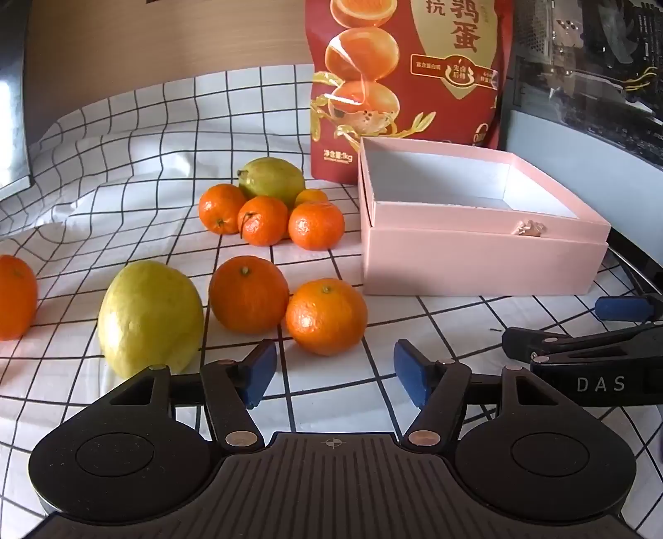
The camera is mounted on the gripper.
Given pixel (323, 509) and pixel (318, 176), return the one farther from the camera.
Pixel (318, 176).
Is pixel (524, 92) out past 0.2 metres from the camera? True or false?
True.
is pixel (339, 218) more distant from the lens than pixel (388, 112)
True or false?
False.
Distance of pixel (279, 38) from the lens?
About 0.333 metres.
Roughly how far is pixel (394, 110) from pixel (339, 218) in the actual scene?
About 0.170 metres.
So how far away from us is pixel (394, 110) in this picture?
About 0.317 metres.
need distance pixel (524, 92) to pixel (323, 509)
About 0.539 metres.
